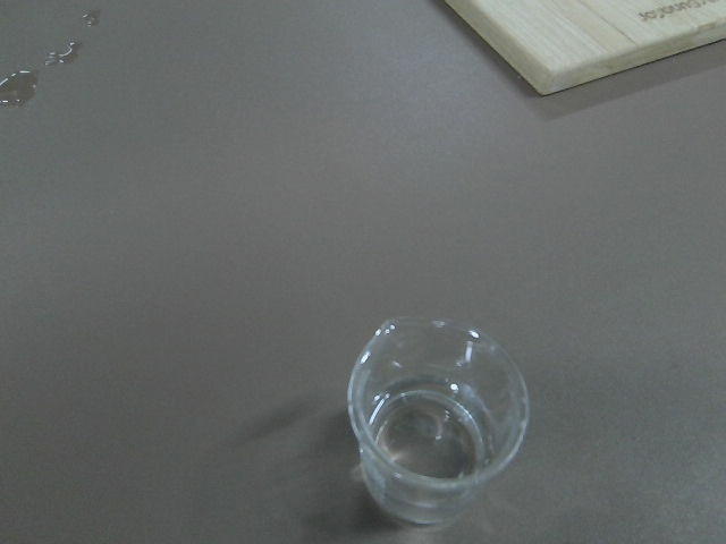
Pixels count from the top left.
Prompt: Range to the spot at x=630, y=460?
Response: 19.4cm.

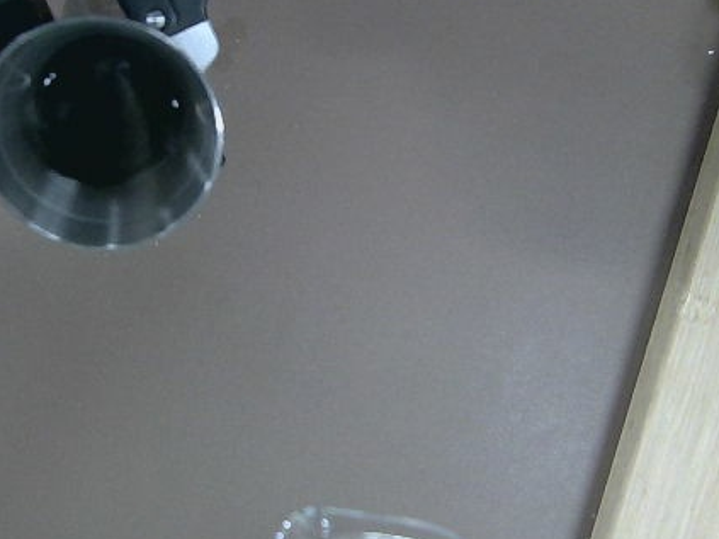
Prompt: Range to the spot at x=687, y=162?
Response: 39.8cm.

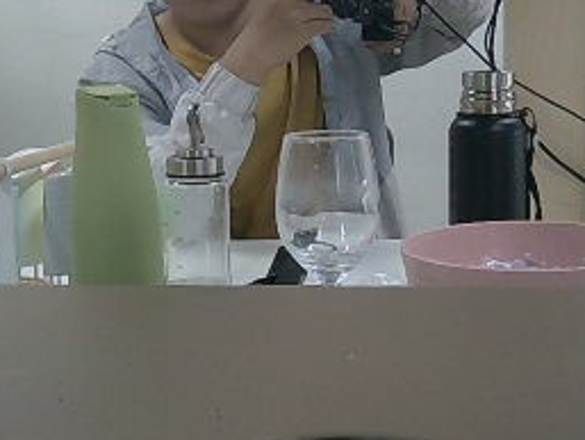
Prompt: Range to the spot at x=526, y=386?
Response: 49.2cm.

